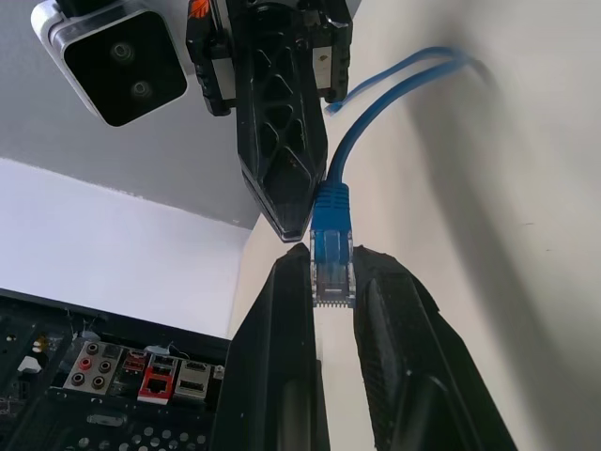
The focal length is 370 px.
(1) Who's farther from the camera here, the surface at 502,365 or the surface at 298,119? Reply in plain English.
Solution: My answer is the surface at 502,365.
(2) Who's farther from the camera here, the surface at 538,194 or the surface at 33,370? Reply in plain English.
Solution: My answer is the surface at 33,370.
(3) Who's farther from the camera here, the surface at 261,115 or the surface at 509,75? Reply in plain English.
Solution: My answer is the surface at 509,75.
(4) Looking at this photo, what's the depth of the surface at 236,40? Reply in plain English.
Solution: 13.9 centimeters or so.
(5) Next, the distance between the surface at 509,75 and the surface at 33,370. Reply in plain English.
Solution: Somewhere around 31.2 centimeters.
